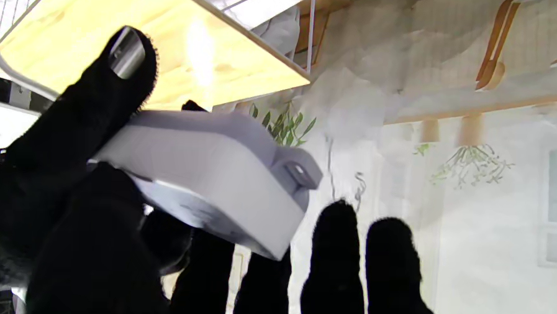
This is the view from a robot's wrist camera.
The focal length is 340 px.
| pixel <84, 157> depth | 120mm |
| farther from lens, pixel <501, 33> or pixel <115, 3> | pixel <501, 33> |
| pixel <10, 125> camera distance | 1491mm |
| 3D distance between pixel <115, 3> and pixel <10, 125> | 1661mm |
| pixel <443, 214> depth from viewpoint | 528mm |
| 3D dist pixel <84, 157> to pixel <501, 33> | 640mm |
